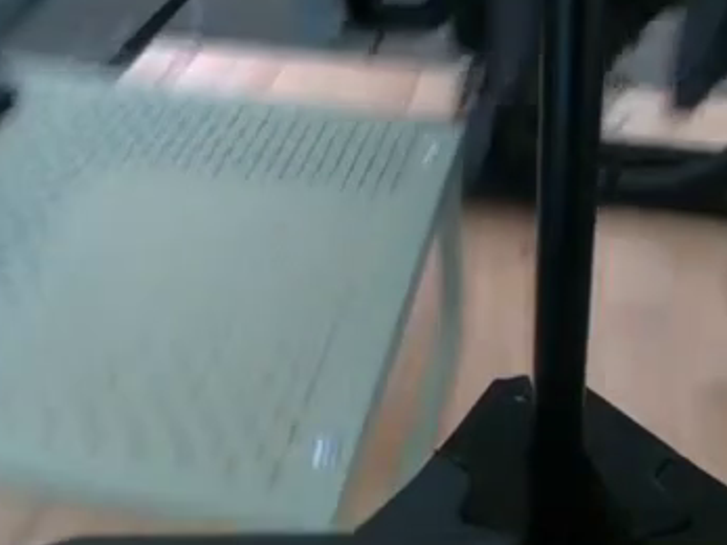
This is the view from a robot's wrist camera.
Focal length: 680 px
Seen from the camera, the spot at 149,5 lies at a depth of 270.4 centimetres.
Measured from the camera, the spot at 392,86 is 66.7 centimetres away.
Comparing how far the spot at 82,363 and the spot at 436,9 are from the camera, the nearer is the spot at 436,9.
